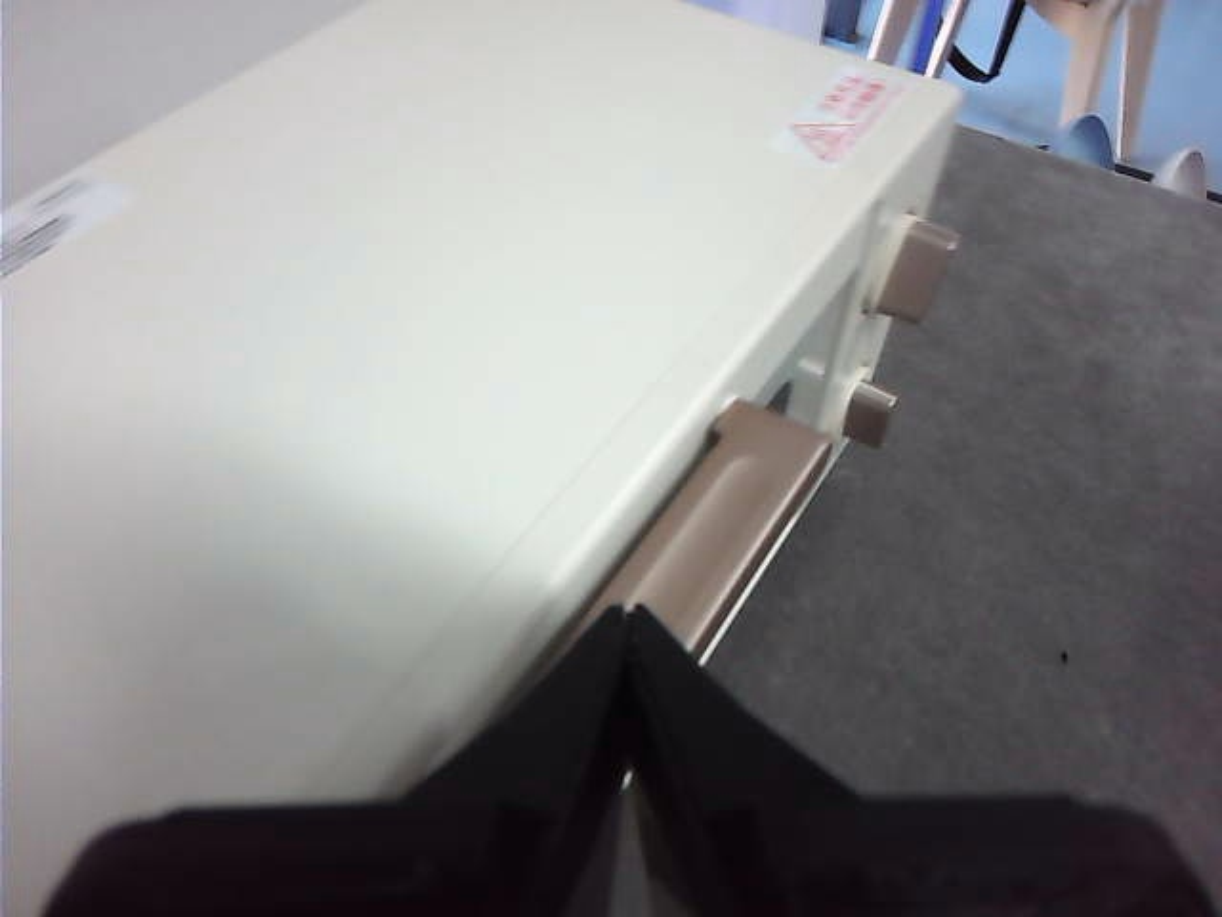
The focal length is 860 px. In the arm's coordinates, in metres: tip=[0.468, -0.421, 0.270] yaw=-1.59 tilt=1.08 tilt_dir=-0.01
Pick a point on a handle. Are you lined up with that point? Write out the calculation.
Handle: at (736, 518)
Where the gripper would land if lowered vertically: (637, 747)
Gap right in the picture ≈ 0.022 m
Gap up in the picture ≈ 0.051 m
Picture right, in the arm's axes = (cos(yaw), sin(yaw)) = (cos(-1.59), sin(-1.59)) = (-0.019, -1.000)
Picture up, in the arm's axes = (-sin(yaw), cos(yaw)) = (1.000, -0.019)
Move = gap right × picture right + gap up × picture up = 0.022 × (-0.019, -1.000) + 0.051 × (1.000, -0.019) = (0.051, -0.023) m
Target = tip + move = (0.468, -0.421) + (0.051, -0.023) = (0.519, -0.444) m
Length of the move = √(0.051² + (-0.023)²) = 0.056 m
Lined up (within 0.02 m)? 0.056 ≥ 0.02, so no
